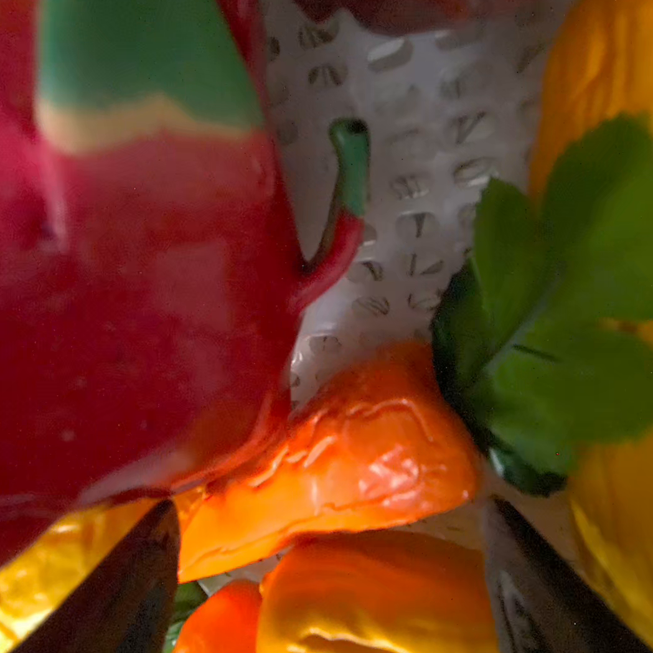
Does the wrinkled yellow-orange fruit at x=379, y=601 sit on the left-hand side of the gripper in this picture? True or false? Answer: false
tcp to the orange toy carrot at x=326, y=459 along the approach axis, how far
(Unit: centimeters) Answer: 0.8 cm
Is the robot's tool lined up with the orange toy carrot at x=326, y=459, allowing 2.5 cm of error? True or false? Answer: true
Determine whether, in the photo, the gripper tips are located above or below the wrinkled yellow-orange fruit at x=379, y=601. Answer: above
